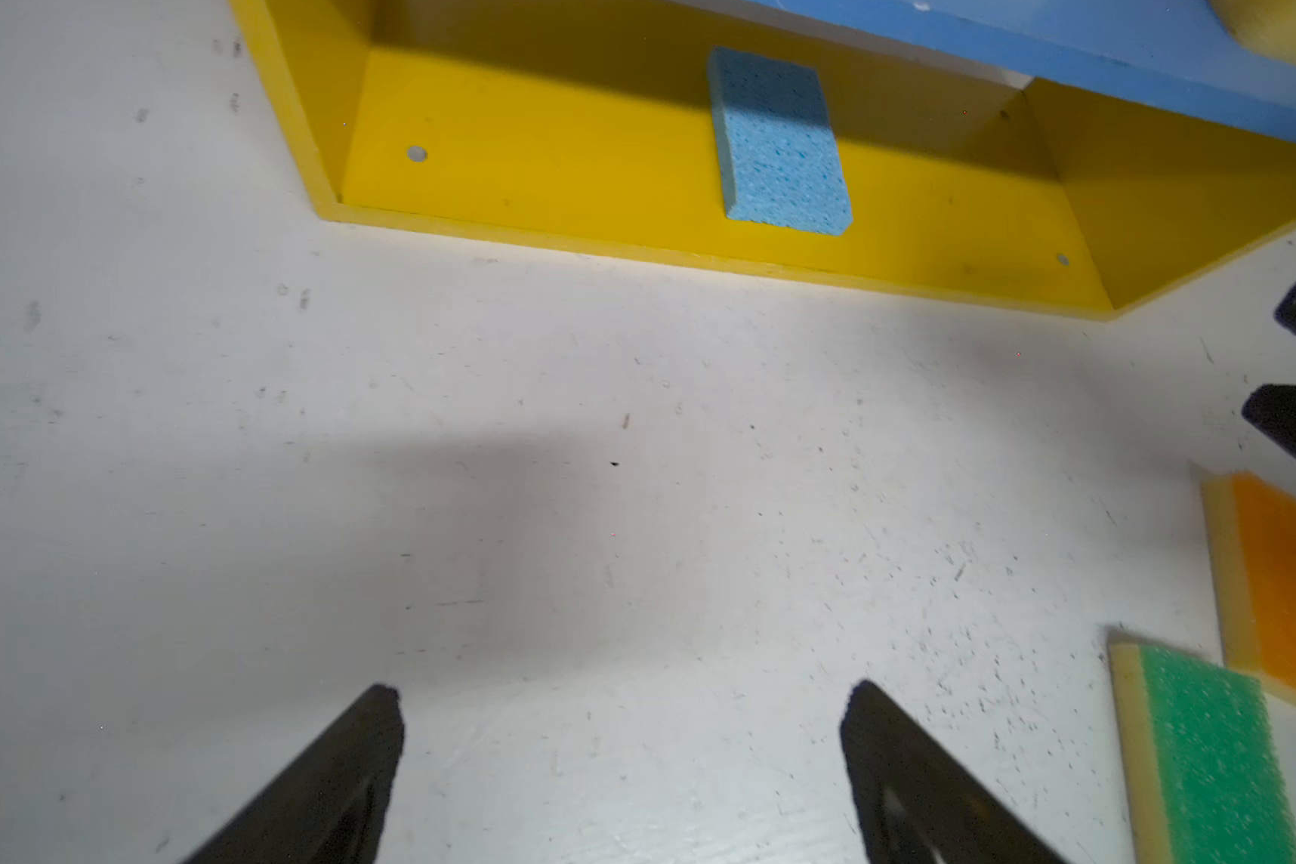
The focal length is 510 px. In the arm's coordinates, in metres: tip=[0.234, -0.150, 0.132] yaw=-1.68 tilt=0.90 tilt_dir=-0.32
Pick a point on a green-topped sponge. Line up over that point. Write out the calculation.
Green-topped sponge: at (1213, 826)
Spot straight below the gripper: (543, 673)
Error right in the image ≈ 0.296 m
Error up in the image ≈ -0.060 m
Image right, in the arm's axes = (cos(yaw), sin(yaw)) = (cos(-1.68), sin(-1.68)) = (-0.109, -0.994)
Image up, in the arm's axes = (-sin(yaw), cos(yaw)) = (0.994, -0.109)
Move = error right × image right + error up × image up = 0.296 × (-0.109, -0.994) + (-0.060) × (0.994, -0.109) = (-0.092, -0.288) m
Goal = tip + move = (0.234, -0.150) + (-0.092, -0.288) = (0.142, -0.438) m
Length of the move = √((-0.092)² + (-0.288)²) = 0.302 m
Lined up before the move (within 0.02 m)? 0.302 ≥ 0.02, so no
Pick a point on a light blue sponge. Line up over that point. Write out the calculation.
Light blue sponge: at (785, 187)
Spot straight below the gripper: (543, 673)
Error right in the image ≈ 0.123 m
Error up in the image ≈ 0.240 m
Image right, in the arm's axes = (cos(yaw), sin(yaw)) = (cos(-1.68), sin(-1.68)) = (-0.109, -0.994)
Image up, in the arm's axes = (-sin(yaw), cos(yaw)) = (0.994, -0.109)
Move = error right × image right + error up × image up = 0.123 × (-0.109, -0.994) + 0.240 × (0.994, -0.109) = (0.225, -0.148) m
Goal = tip + move = (0.234, -0.150) + (0.225, -0.148) = (0.459, -0.298) m
Length of the move = √(0.225² + (-0.148)²) = 0.269 m
Lined up before the move (within 0.02 m)? 0.269 ≥ 0.02, so no
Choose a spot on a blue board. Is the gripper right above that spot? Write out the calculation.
Blue board: at (1127, 36)
Spot straight below the gripper: (543, 673)
Error right in the image ≈ 0.197 m
Error up in the image ≈ 0.213 m
Image right, in the arm's axes = (cos(yaw), sin(yaw)) = (cos(-1.68), sin(-1.68)) = (-0.109, -0.994)
Image up, in the arm's axes = (-sin(yaw), cos(yaw)) = (0.994, -0.109)
Move = error right × image right + error up × image up = 0.197 × (-0.109, -0.994) + 0.213 × (0.994, -0.109) = (0.190, -0.219) m
Goal = tip + move = (0.234, -0.150) + (0.190, -0.219) = (0.424, -0.369) m
Length of the move = √(0.190² + (-0.219)²) = 0.290 m
Lined up (within 0.02 m)? 0.290 ≥ 0.02, so no
